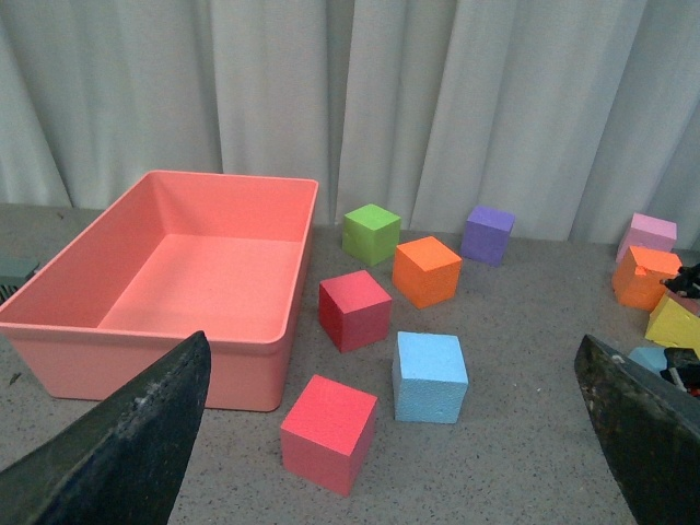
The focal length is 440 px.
In the depth comparison of the point at (x=21, y=179) and the curtain at (x=438, y=98), the closer one is the curtain at (x=438, y=98).
The picture puts the point at (x=648, y=191) at a depth of 26.0in.
The segment joining the curtain at (x=438, y=98) and the point at (x=21, y=179) has a length of 26.9in.
The point at (x=529, y=124) lies at roughly 24.8in from the camera.
The distance between the lens and the point at (x=349, y=139) is 25.6in.
The point at (x=482, y=63) is at a depth of 22.9in.
